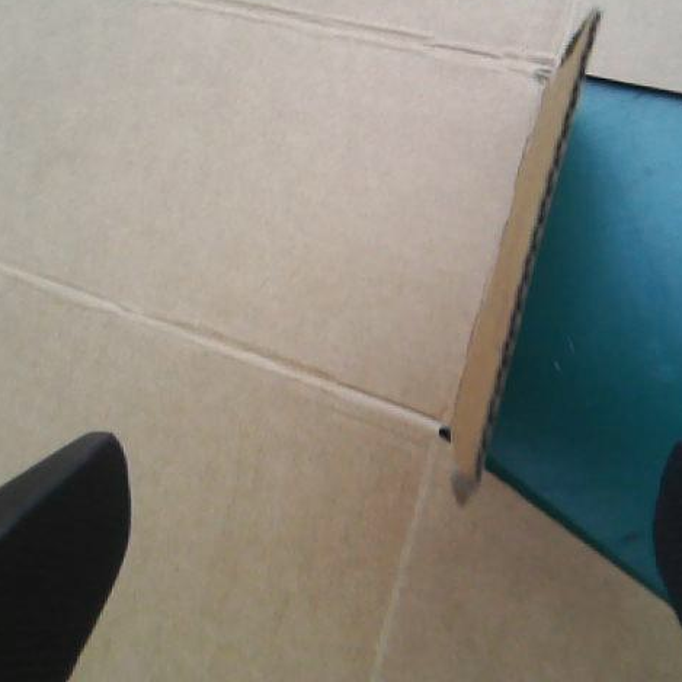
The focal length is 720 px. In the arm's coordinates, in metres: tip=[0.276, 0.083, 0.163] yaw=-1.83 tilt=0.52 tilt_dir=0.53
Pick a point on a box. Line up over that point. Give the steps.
Box: at (234, 217)
Where the gripper would land: (499, 418)
Error right in the picture ≈ -0.085 m
Error up in the picture ≈ 0.056 m
Picture right, in the arm's axes = (cos(yaw), sin(yaw)) = (cos(-1.83), sin(-1.83)) = (-0.256, -0.967)
Picture up, in the arm's axes = (-sin(yaw), cos(yaw)) = (0.967, -0.256)
Move = error right × picture right + error up × picture up = -0.085 × (-0.256, -0.967) + 0.056 × (0.967, -0.256) = (0.076, 0.068) m
Goal = tip + move = (0.276, 0.083) + (0.076, 0.068) = (0.352, 0.151) m
Distance to move = √(0.076² + 0.068²) = 0.102 m
Lined up before the move (within 0.02 m)? 0.102 ≥ 0.02, so no
